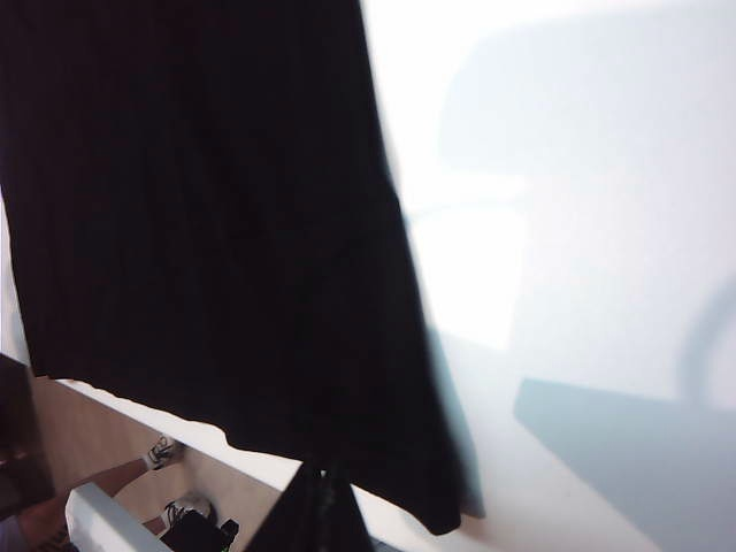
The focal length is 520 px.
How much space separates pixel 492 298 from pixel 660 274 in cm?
3.6

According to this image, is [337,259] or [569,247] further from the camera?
[337,259]

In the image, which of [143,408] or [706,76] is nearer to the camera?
[706,76]

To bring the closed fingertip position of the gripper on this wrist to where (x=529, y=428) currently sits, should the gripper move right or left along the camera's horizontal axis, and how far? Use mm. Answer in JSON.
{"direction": "right", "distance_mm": 44}

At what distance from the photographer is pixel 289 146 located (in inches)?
6.49

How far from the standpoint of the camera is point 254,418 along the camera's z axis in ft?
0.677

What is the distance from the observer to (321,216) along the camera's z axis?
0.159m

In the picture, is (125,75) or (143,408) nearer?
(125,75)

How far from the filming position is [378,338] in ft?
0.487

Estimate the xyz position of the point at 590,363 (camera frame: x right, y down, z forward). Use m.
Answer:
(0.044, 0.018, 0.107)

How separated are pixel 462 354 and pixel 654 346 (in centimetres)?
4.5

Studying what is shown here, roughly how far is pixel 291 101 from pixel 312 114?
1.1cm

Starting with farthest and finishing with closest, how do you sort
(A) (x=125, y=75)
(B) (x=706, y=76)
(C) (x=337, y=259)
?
(A) (x=125, y=75) > (C) (x=337, y=259) > (B) (x=706, y=76)

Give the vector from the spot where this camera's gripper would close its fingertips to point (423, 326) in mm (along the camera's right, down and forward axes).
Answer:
(22, -23, 42)

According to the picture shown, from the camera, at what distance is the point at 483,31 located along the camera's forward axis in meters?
0.112

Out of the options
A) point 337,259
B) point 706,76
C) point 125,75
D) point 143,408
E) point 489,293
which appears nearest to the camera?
point 706,76

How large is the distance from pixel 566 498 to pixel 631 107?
0.082 metres

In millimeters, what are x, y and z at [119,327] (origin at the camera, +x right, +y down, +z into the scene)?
(-153, 32, 314)

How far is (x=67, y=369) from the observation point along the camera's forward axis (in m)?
0.429

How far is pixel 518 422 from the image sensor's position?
4.81 inches

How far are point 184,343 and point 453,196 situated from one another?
172 mm

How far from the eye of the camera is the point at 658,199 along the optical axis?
0.093 meters

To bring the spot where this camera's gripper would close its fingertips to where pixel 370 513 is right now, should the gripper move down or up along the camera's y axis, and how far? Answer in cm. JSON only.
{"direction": "down", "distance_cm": 4.0}

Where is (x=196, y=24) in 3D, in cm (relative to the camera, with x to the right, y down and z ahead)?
(-6.5, -9.1, 19.1)

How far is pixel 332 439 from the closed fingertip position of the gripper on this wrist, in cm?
7.8

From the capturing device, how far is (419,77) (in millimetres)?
126

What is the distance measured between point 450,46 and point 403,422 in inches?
3.79
